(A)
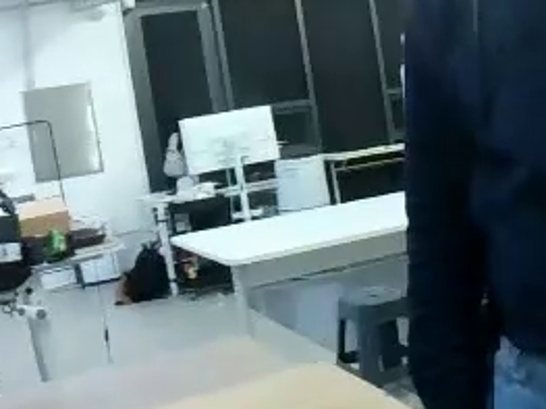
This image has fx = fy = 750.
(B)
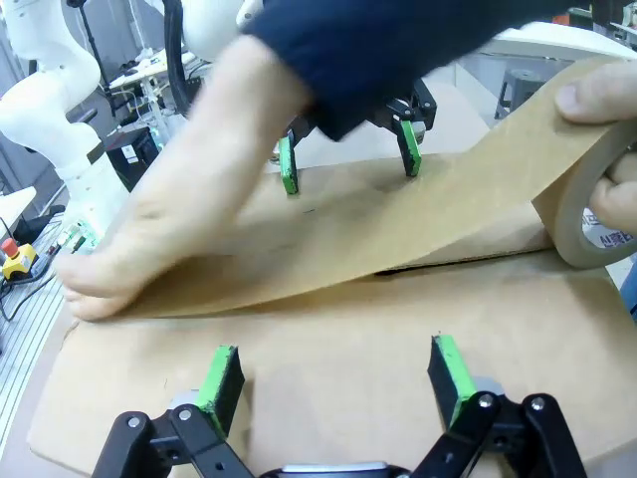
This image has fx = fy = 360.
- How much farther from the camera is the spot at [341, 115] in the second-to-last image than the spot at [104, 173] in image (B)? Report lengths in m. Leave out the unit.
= 5.43
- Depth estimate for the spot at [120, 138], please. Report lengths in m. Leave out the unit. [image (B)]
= 1.75
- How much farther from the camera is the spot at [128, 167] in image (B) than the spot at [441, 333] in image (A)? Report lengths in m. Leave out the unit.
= 1.01
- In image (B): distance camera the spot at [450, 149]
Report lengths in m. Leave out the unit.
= 0.48
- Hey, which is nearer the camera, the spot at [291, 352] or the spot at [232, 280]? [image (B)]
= spot at [291, 352]
